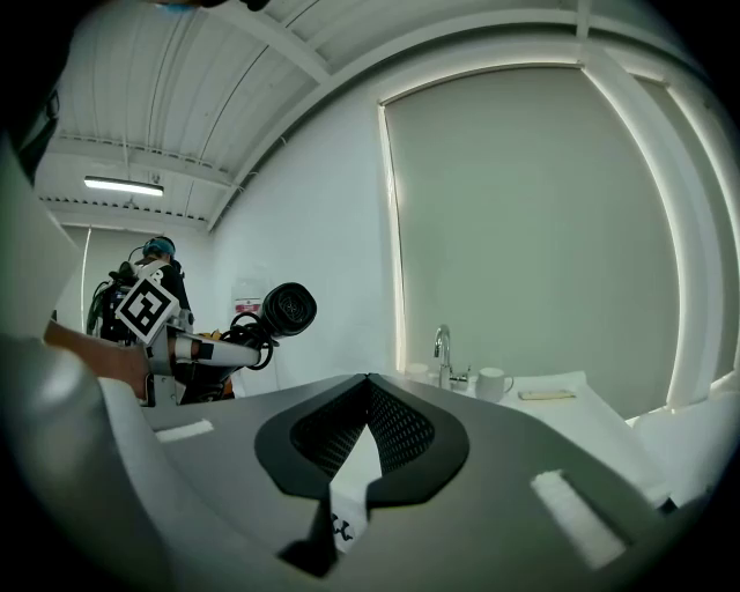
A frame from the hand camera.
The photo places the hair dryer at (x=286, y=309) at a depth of 21.0 cm.
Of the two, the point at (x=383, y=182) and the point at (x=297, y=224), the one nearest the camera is the point at (x=383, y=182).
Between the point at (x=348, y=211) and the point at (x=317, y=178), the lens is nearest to the point at (x=348, y=211).
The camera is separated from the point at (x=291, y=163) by 116.4 cm.
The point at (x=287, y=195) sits 115.3 cm from the camera.
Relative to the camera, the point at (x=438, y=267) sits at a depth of 74.0 cm.
